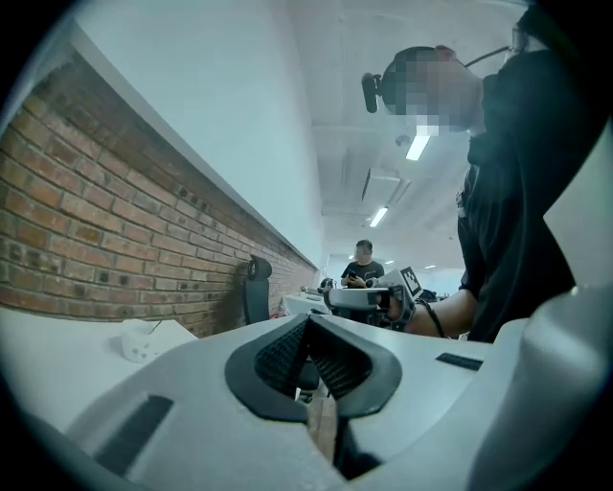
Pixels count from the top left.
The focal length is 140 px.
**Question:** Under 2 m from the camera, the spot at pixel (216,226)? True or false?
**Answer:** true

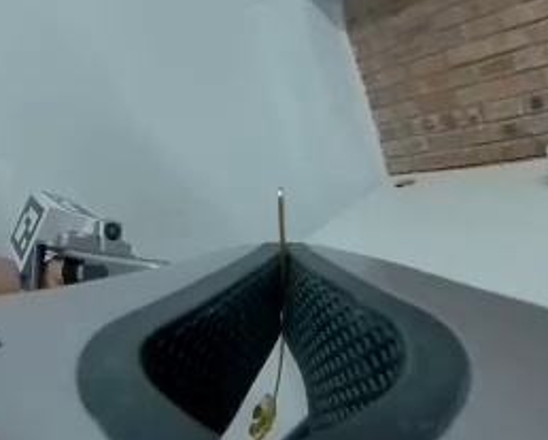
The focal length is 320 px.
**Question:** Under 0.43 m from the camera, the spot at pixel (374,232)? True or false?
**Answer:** false

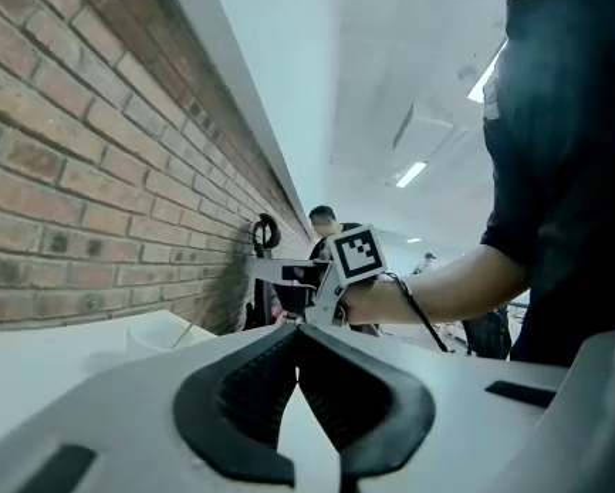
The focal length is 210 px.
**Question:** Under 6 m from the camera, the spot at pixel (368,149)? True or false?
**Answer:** true

